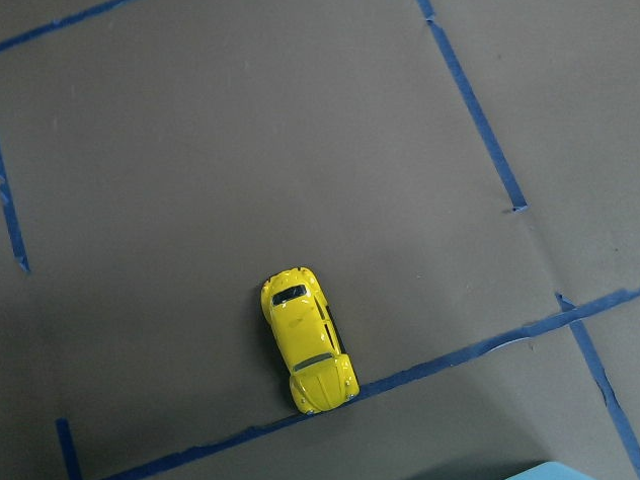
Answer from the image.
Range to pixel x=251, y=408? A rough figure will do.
The distance between the lens and pixel x=251, y=408 is 0.36 m.
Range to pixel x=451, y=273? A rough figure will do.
The distance between the lens and pixel x=451, y=273 is 0.36 m.
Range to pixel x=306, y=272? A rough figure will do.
The distance between the lens and pixel x=306, y=272 is 0.35 m.
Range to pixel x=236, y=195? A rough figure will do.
The distance between the lens and pixel x=236, y=195 is 0.39 m.
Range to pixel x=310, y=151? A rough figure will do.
The distance between the lens and pixel x=310, y=151 is 0.39 m.
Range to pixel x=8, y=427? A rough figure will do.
The distance between the lens and pixel x=8, y=427 is 0.37 m.
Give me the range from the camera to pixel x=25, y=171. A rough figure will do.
Pixel x=25, y=171 has a depth from the camera of 0.41 m.
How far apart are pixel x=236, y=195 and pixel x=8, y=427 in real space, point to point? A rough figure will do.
As the crow flies, pixel x=236, y=195 to pixel x=8, y=427 is 0.26 m.
